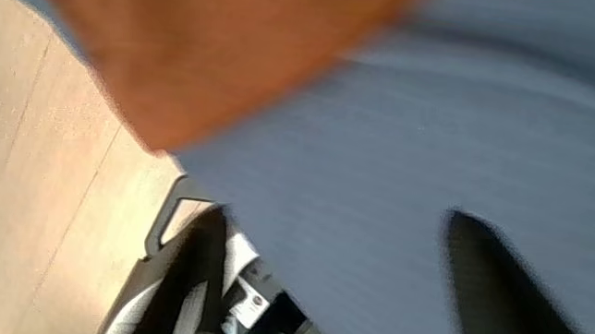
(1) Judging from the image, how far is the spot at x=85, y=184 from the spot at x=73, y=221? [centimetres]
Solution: 10.9 centimeters
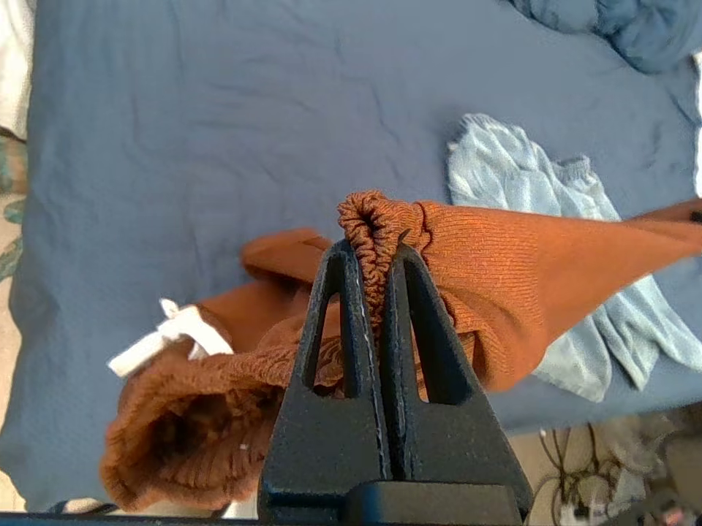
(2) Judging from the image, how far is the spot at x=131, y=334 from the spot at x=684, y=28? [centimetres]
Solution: 140.7 centimeters
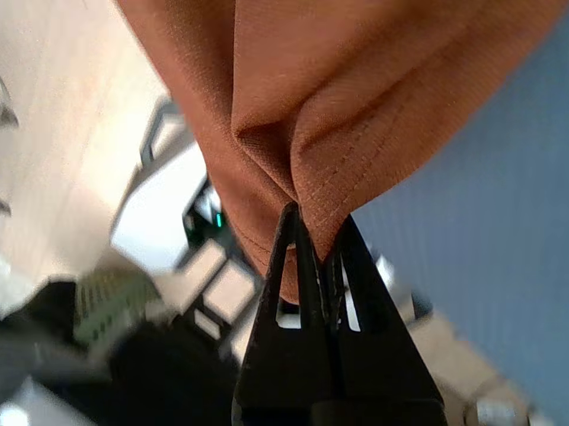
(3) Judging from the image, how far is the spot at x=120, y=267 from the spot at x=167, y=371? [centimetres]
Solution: 115.1 centimeters
